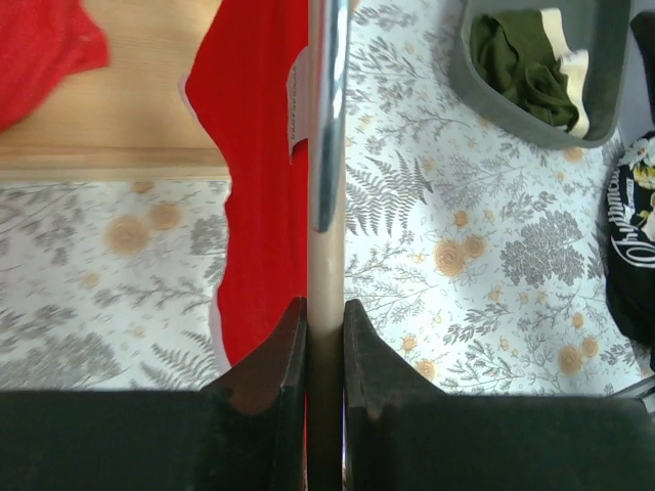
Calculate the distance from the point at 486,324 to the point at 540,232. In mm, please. 160
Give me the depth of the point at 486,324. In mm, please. 547
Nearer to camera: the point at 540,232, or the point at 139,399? point at 139,399
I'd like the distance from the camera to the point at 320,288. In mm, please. 115
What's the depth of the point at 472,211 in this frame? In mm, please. 571
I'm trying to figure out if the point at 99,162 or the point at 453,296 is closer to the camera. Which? point at 99,162
